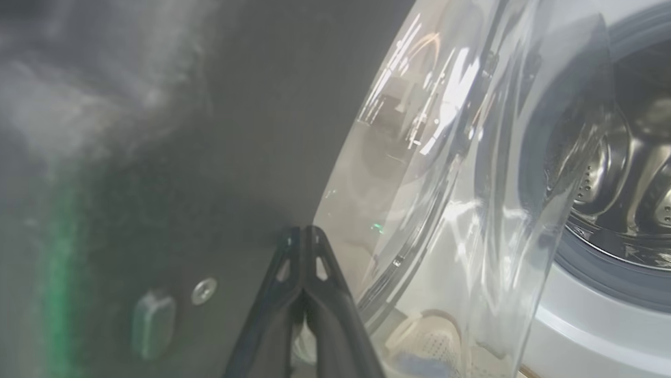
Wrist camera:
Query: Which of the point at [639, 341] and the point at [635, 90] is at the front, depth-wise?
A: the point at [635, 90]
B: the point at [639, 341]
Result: A
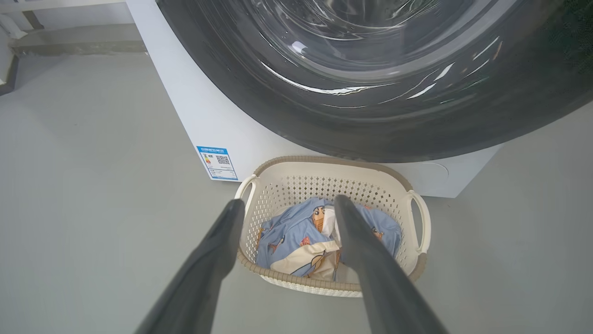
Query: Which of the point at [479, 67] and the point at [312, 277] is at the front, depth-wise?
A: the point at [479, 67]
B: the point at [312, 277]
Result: A
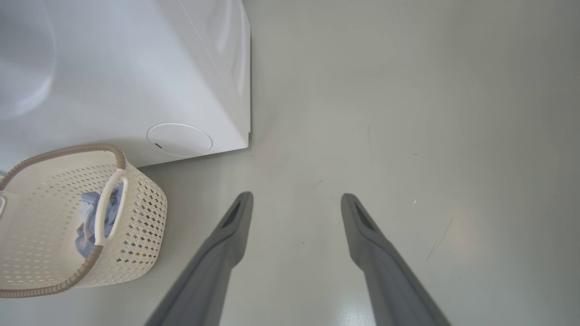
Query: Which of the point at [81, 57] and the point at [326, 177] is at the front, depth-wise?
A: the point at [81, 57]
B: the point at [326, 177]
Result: A
